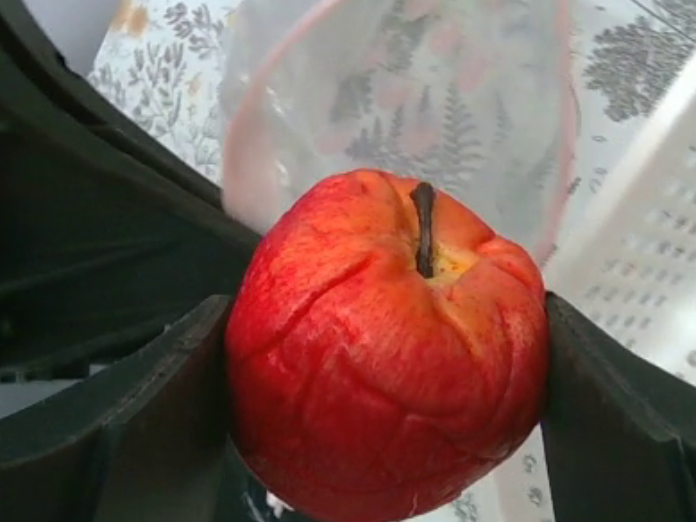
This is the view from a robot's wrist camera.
Give the depth of pixel (190, 0) relative to the camera. Answer in inches. -> 22.3 inches
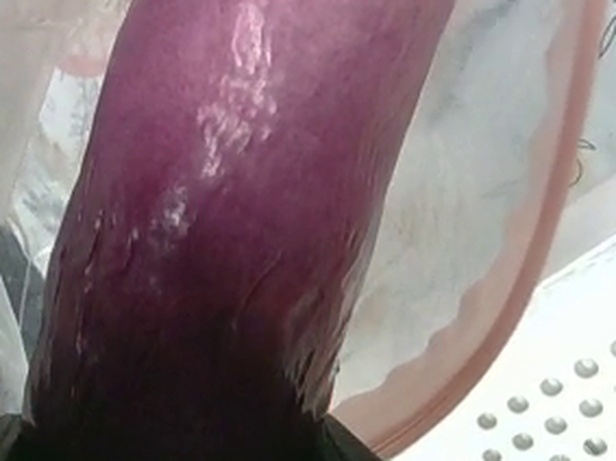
Give the depth of pixel (438, 164) relative to the camera. Answer in inches. -> 10.7 inches
